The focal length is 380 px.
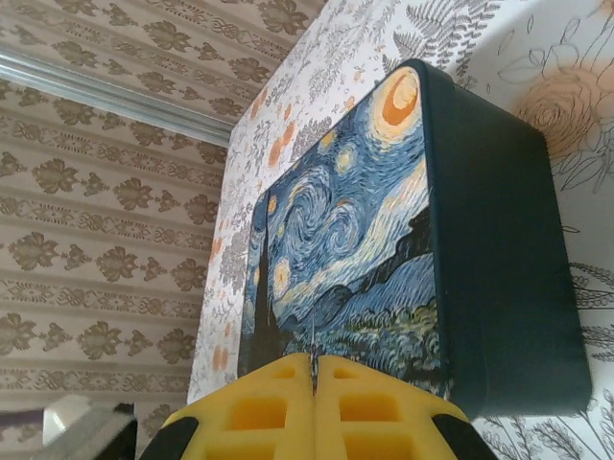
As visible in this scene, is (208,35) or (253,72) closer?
(208,35)

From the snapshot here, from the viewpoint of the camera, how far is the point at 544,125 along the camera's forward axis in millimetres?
169

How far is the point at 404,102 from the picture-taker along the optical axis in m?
0.14

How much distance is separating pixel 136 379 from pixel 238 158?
452mm

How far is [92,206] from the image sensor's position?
709mm

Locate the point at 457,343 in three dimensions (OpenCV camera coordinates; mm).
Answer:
(40, 31, 102)

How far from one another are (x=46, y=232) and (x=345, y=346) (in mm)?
720

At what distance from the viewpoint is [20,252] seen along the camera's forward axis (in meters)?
0.65

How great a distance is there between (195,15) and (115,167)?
13.80 inches

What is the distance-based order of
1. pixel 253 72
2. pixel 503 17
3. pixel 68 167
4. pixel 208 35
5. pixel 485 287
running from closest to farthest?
pixel 485 287 → pixel 503 17 → pixel 208 35 → pixel 253 72 → pixel 68 167

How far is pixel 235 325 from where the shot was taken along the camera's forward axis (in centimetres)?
49.6

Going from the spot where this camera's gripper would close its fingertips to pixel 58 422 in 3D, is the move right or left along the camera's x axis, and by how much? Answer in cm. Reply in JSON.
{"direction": "left", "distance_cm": 11.7}

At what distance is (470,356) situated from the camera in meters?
0.10

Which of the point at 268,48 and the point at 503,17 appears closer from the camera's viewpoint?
the point at 503,17

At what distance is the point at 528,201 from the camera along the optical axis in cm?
14.3

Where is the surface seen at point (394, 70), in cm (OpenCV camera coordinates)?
(3.4, -6.3, 14.7)

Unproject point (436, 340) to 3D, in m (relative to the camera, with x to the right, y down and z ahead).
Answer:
(0.035, 0.031, 0.104)

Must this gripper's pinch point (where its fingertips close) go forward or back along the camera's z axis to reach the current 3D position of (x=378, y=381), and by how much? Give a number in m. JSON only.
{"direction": "back", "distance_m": 0.019}

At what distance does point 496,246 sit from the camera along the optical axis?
0.407ft

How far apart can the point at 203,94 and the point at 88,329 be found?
49.1 cm

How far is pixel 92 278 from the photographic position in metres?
0.69

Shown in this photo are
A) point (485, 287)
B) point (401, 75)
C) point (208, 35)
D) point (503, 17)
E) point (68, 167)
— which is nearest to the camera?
point (485, 287)

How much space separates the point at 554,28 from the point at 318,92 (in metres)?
0.26

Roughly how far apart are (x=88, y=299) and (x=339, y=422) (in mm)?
749

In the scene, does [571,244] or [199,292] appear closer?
[571,244]

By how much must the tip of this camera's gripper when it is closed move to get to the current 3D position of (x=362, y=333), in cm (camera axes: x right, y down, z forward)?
(1.7, 0.2, 4.0)

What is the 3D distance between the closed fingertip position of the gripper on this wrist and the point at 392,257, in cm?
5.0
